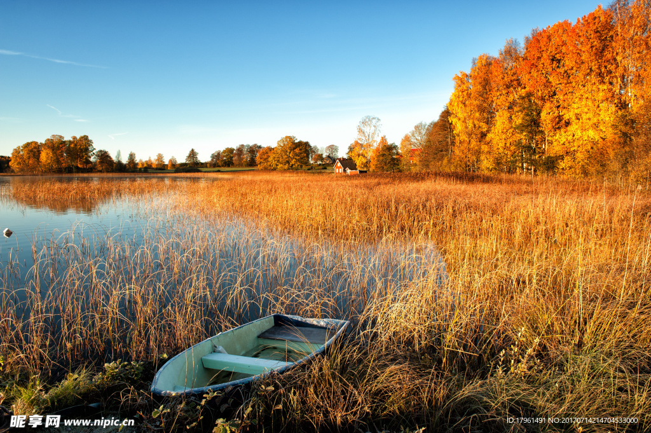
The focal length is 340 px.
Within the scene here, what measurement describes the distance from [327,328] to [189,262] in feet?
11.8

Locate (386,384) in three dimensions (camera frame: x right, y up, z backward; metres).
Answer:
(0.43, -1.19, -2.39)

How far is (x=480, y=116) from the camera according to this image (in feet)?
73.9

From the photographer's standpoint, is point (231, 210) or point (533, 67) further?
point (533, 67)

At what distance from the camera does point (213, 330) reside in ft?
13.1

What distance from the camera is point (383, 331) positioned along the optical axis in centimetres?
340

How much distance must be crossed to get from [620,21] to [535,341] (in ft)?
59.6

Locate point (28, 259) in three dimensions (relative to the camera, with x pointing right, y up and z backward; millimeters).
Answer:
(-5942, -852, -6793)

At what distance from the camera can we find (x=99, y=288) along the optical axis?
4.59m

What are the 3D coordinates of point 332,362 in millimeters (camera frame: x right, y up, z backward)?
(58, -1166, -2709)

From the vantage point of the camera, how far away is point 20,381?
8.69 feet

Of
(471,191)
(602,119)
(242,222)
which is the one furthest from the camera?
(602,119)

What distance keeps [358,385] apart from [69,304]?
11.8ft

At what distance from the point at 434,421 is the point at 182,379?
187 cm

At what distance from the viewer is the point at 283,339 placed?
3379mm

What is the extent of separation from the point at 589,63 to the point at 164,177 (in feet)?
139

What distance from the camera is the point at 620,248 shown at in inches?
187

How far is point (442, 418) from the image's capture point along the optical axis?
2.27 m

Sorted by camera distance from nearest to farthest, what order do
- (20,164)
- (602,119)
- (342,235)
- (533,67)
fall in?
(342,235)
(602,119)
(533,67)
(20,164)

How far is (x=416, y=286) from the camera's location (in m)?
4.05

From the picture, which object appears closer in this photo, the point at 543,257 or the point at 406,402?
the point at 406,402

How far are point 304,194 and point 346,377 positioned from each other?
32.7 feet

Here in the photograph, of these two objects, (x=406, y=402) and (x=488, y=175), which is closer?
(x=406, y=402)
